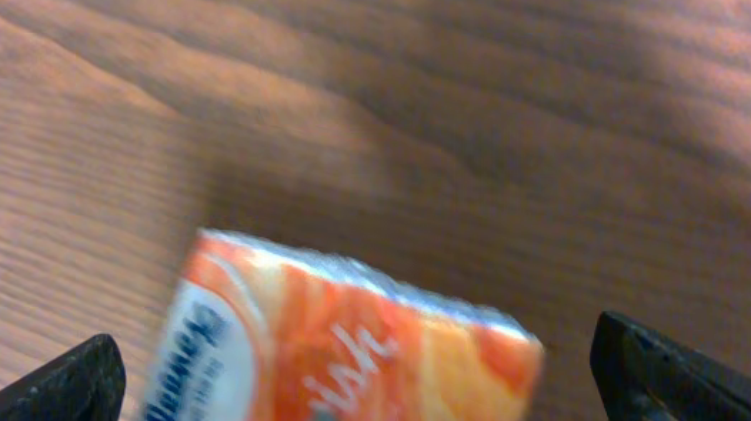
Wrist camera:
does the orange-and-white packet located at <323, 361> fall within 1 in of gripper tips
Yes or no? Yes
